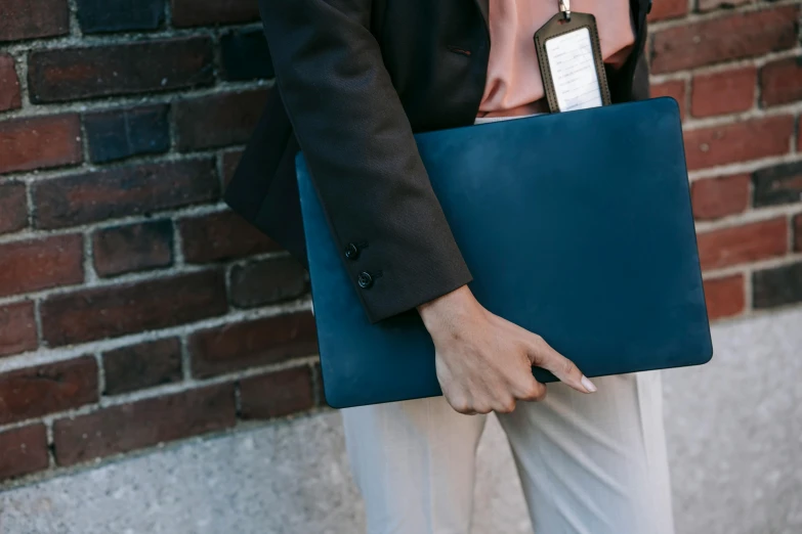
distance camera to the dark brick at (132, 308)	4.5 ft
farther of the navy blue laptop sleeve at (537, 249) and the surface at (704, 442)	the surface at (704, 442)
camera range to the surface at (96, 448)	4.6 ft
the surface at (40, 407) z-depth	4.5 ft
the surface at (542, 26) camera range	3.6 ft
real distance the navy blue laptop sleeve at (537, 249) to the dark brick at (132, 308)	1.7 ft
